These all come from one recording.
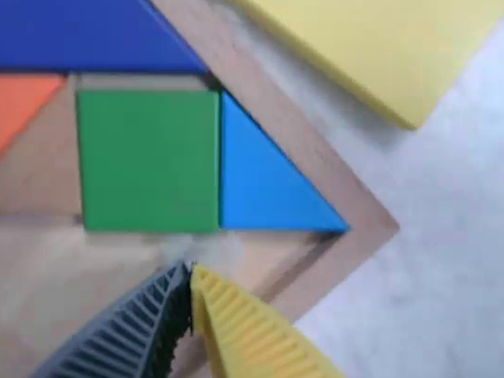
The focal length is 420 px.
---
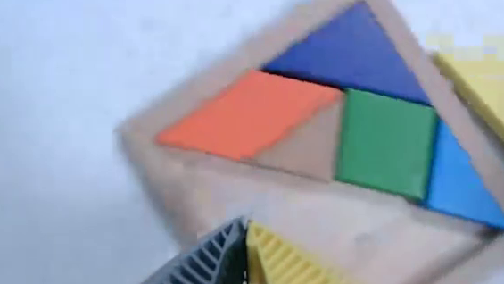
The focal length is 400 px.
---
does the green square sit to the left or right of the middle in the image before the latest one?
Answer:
left
